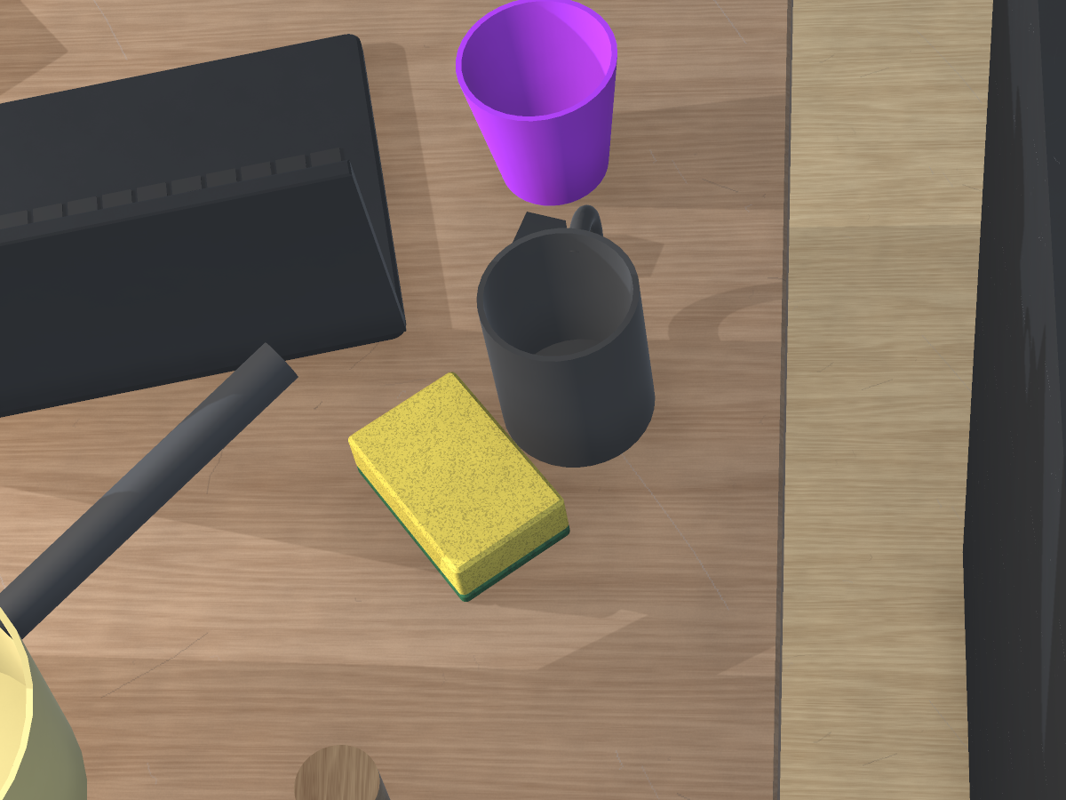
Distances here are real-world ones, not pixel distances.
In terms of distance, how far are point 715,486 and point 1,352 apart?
35.0 centimetres

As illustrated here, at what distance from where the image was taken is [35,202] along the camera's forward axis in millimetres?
1309

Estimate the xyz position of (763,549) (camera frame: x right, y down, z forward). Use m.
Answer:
(0.109, 0.071, 1.152)

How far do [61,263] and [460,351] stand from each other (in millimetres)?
230

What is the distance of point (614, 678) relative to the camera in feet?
3.690

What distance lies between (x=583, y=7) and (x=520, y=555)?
0.948ft

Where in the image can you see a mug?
(562,316)

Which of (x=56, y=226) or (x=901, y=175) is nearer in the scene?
(x=56, y=226)

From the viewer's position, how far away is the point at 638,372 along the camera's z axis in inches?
45.51

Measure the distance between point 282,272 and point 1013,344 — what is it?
441 mm

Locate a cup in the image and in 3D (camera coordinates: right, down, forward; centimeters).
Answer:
(543, 79), at (0.5, -16.9, 128.6)

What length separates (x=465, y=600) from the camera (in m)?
1.154

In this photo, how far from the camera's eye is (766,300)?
4.039ft

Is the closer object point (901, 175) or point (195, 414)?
point (195, 414)

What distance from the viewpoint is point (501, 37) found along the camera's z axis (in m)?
1.258

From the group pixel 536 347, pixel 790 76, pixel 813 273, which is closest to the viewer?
pixel 536 347

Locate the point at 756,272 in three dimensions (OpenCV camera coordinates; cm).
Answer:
(11.4, -6.5, 124.1)

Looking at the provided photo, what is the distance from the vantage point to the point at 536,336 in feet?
3.987

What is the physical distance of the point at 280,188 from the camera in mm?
1063
